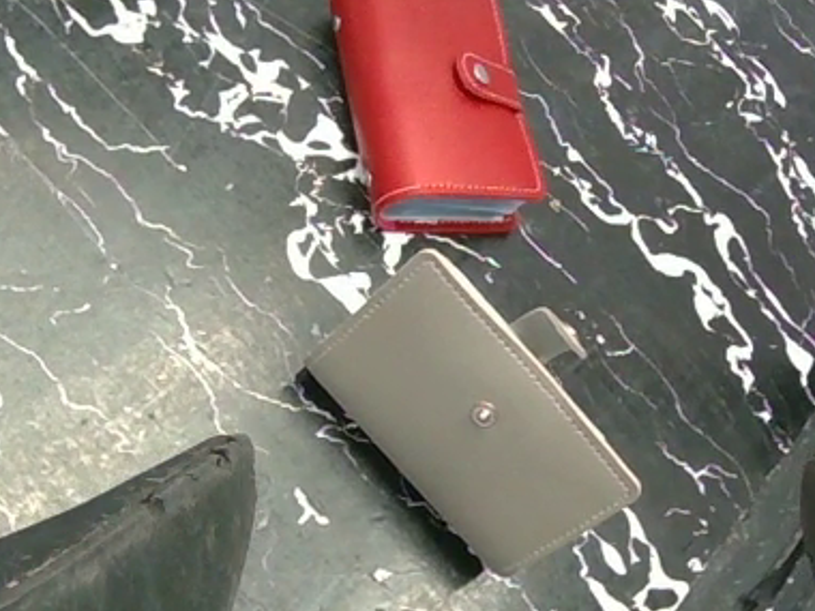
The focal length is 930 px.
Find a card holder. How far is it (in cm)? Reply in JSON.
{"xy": [432, 371], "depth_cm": 30.1}
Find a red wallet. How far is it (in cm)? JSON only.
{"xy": [419, 24], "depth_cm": 37.6}
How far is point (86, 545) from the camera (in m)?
0.097
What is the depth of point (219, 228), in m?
0.340
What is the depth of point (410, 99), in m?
0.363
